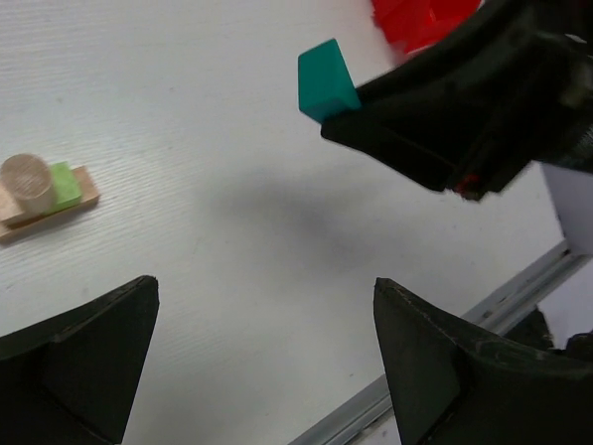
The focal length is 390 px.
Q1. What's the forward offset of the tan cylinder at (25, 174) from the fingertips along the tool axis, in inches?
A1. about 2.9 in

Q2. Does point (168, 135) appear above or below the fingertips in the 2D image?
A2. above

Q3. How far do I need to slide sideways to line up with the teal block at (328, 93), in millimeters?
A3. right by 32 mm

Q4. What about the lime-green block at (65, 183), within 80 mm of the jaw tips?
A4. no

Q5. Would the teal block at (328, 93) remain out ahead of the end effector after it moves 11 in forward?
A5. no

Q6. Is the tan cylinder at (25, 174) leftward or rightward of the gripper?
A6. left

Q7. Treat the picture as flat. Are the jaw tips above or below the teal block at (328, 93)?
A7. below

